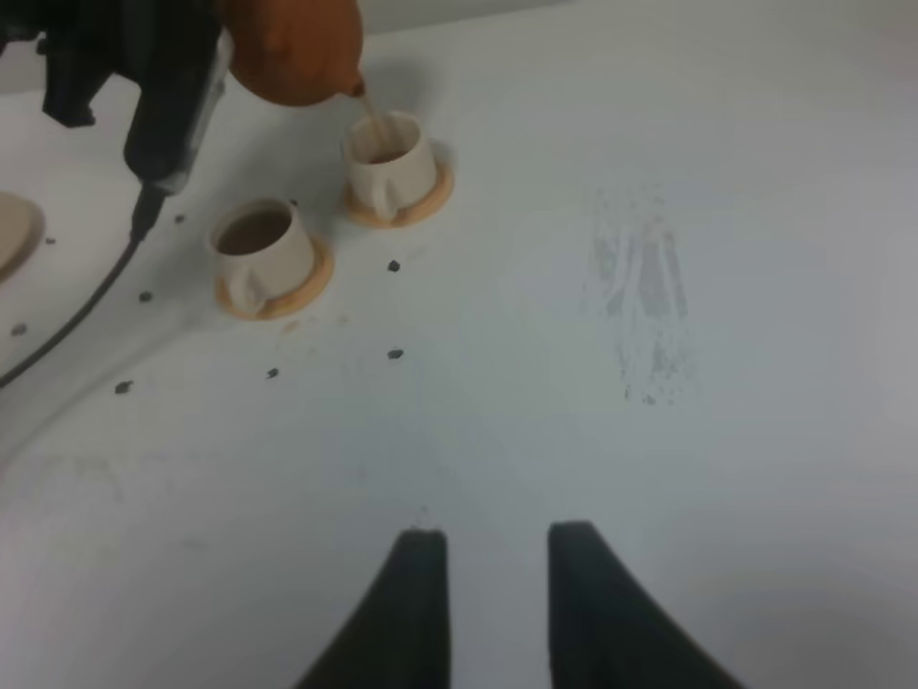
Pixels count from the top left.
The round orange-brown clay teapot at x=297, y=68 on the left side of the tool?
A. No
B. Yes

B.

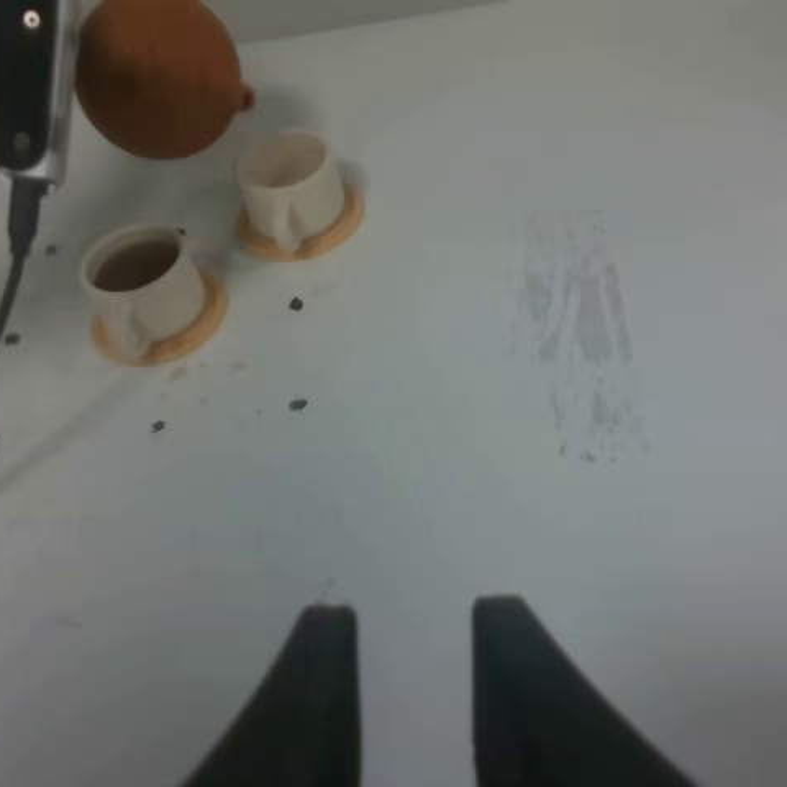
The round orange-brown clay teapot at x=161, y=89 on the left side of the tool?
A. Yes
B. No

A.

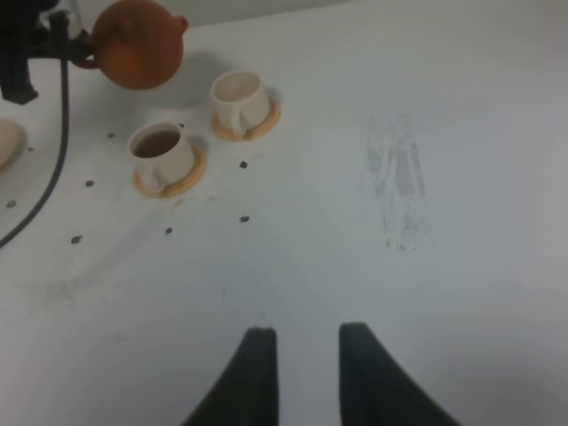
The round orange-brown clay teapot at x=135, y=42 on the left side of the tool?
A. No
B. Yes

B.

